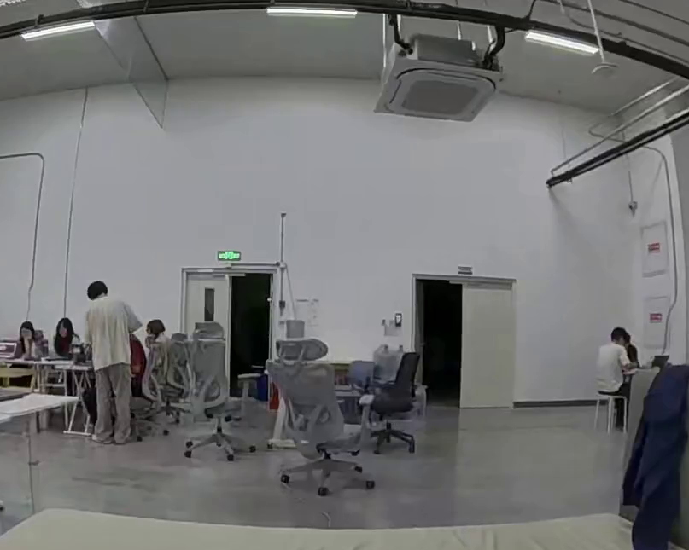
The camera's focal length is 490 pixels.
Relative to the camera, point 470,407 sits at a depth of 744 cm.
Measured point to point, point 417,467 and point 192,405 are 206 cm apart.
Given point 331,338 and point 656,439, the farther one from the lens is point 331,338.
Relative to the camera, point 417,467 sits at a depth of 395 cm.
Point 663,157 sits 719 cm from the camera.
